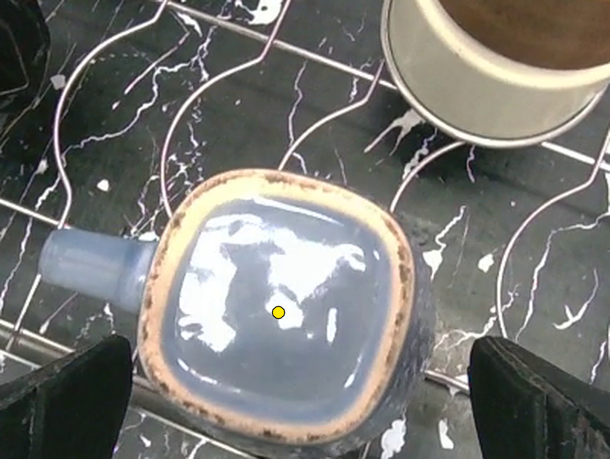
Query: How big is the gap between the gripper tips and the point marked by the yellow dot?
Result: 5.5 centimetres
